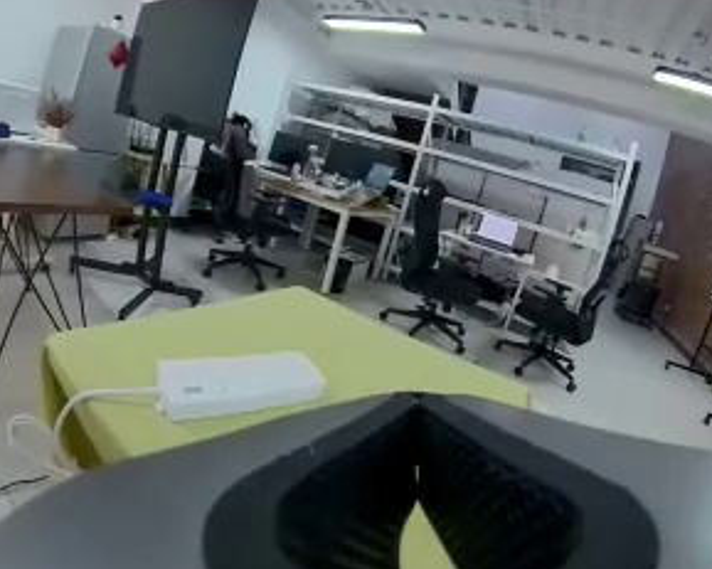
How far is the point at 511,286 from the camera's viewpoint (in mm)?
3438

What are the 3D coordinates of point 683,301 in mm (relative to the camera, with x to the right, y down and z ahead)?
(4569, 420, 4120)

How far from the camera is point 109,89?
7.161 ft

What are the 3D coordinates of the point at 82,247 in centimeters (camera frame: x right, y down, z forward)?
(-200.7, -20.5, 247.6)

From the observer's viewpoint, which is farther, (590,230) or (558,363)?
(590,230)

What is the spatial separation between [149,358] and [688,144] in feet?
24.86

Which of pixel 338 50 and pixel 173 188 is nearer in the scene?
pixel 173 188

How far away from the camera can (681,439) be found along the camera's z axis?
76.35 inches

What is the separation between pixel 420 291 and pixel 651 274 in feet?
16.51

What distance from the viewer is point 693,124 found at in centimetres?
256.6

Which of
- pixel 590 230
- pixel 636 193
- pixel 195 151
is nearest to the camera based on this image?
pixel 590 230

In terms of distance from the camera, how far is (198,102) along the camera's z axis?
1.50 meters

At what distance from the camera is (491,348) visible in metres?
2.81

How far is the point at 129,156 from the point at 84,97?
1.971 feet

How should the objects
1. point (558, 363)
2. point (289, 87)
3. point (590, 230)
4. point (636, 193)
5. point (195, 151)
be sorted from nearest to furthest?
point (558, 363)
point (590, 230)
point (195, 151)
point (289, 87)
point (636, 193)

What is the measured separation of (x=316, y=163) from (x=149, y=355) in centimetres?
334.8

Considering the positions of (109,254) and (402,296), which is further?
(402,296)

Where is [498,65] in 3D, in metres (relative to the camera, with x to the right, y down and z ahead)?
(1.508, -2.351, 3.363)

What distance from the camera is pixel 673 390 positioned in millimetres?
2667

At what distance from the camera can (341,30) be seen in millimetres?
4202

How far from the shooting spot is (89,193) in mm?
1156

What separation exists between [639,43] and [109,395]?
13.298 feet

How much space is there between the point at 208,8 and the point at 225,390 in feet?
5.82
